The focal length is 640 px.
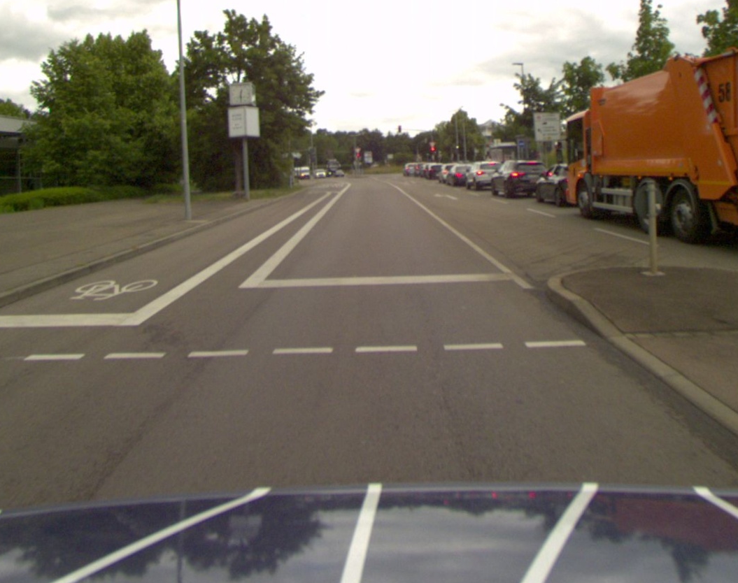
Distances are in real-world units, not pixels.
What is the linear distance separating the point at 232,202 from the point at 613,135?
17.9 meters

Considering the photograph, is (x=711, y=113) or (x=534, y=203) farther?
(x=534, y=203)

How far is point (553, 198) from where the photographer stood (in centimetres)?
2126

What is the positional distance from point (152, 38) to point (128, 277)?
3783cm

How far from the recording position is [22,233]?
17.8 metres

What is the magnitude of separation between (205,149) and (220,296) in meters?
31.6

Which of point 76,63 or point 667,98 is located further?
point 76,63

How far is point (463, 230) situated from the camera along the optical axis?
51.2ft

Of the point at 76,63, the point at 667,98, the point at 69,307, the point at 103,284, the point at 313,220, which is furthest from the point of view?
the point at 76,63

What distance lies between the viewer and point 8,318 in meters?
7.72

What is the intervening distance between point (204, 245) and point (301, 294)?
6172 millimetres

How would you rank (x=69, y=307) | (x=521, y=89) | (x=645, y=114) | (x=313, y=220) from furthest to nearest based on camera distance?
(x=521, y=89)
(x=313, y=220)
(x=645, y=114)
(x=69, y=307)

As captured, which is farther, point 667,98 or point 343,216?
point 343,216

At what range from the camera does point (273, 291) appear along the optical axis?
8923 millimetres

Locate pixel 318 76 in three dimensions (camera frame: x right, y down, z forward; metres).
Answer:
(-3.88, -16.37, 46.58)

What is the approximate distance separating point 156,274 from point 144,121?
112 feet

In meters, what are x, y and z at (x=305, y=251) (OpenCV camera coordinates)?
(-1.25, -0.84, 12.71)

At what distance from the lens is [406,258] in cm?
1143

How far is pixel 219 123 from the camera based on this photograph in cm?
3169

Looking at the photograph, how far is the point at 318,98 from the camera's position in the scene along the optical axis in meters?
48.1

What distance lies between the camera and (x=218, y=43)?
111 feet

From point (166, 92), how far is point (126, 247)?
3276cm

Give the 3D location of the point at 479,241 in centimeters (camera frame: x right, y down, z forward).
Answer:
(233, -109, 1345)
